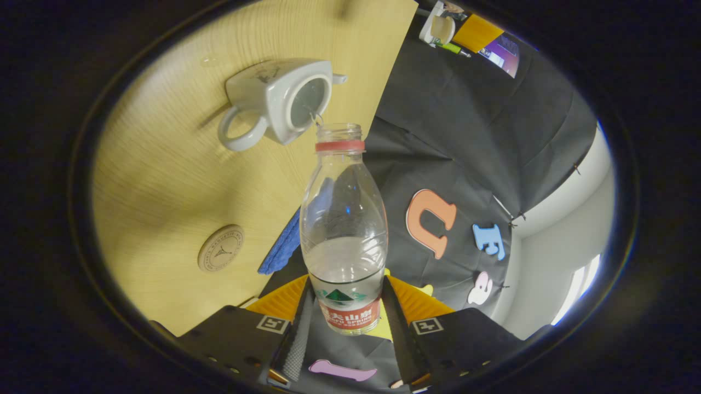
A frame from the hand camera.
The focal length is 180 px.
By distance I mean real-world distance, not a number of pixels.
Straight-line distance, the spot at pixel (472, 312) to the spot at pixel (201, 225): 24.7 centimeters.
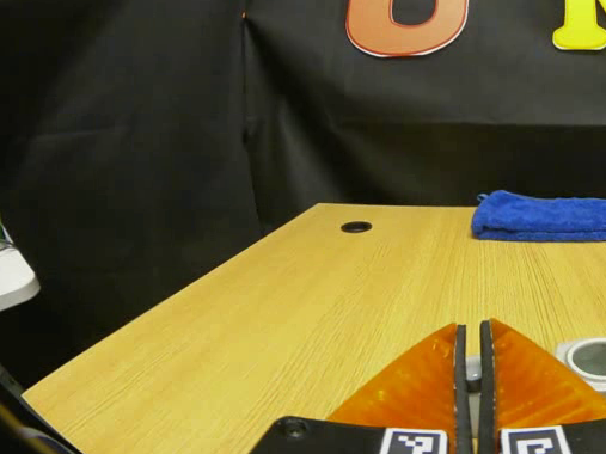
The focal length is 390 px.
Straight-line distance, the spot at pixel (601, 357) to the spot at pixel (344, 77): 71.6 centimeters.
